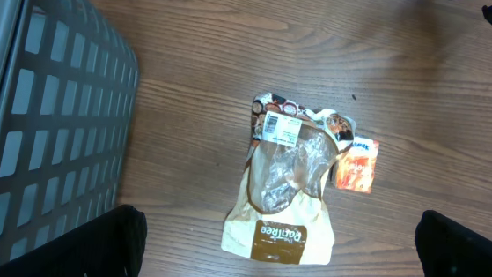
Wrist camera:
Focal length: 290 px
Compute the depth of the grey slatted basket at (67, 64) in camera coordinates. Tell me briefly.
20.5cm, roughly.
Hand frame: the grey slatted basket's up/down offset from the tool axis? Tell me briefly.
Estimate: 1.9cm up.
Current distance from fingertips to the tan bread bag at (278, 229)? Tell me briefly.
My estimate: 29.8cm.
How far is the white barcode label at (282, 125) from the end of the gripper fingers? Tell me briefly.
28.5cm, roughly.
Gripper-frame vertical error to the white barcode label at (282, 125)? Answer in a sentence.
You'd move 9.9cm down.
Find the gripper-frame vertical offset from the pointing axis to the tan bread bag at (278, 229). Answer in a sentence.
Shift 21.9cm down.
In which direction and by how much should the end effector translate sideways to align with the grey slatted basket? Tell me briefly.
15.3cm to the left, more or less.
